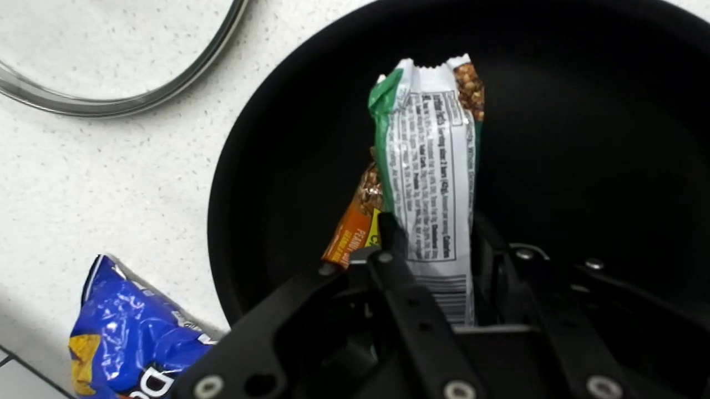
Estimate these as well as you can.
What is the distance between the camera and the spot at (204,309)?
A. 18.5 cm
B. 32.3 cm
B. 32.3 cm
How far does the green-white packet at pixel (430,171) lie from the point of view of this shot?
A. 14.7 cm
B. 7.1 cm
A. 14.7 cm
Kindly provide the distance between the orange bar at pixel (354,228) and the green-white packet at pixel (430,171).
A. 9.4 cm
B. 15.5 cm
A. 9.4 cm
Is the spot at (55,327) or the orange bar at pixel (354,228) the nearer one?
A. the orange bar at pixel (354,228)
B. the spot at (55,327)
A. the orange bar at pixel (354,228)
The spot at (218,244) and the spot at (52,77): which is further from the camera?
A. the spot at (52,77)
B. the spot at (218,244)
A. the spot at (52,77)
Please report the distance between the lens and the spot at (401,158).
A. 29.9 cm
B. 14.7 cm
B. 14.7 cm
